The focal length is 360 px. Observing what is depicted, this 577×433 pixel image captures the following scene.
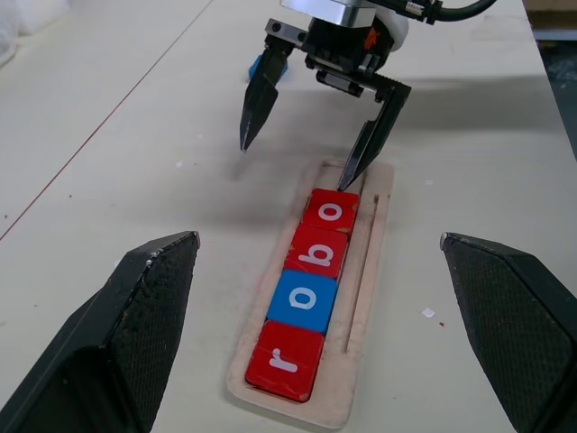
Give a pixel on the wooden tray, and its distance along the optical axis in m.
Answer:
(378, 193), 0.226 m

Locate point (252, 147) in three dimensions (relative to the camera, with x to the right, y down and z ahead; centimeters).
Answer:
(-2.6, -5.4, 26.5)

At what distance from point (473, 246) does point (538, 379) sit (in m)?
0.031

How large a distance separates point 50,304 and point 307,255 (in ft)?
0.477

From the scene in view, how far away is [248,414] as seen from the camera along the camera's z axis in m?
0.153

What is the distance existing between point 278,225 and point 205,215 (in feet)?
0.158

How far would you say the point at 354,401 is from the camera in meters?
0.155

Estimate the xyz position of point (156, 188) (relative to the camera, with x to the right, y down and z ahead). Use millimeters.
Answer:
(-92, -23, 247)

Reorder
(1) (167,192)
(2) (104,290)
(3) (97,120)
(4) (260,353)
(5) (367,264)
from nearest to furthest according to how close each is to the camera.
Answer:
(2) (104,290) < (4) (260,353) < (5) (367,264) < (1) (167,192) < (3) (97,120)

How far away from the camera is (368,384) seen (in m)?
0.159

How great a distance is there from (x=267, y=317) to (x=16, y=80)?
1.241 feet

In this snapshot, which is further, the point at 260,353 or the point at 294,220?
the point at 294,220

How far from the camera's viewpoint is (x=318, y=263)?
19.4cm

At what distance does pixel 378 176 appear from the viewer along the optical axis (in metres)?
0.235

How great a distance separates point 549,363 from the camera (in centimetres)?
6.1

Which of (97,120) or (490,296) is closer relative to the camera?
(490,296)

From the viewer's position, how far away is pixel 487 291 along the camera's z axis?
8.0 cm

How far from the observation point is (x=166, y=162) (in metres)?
0.262
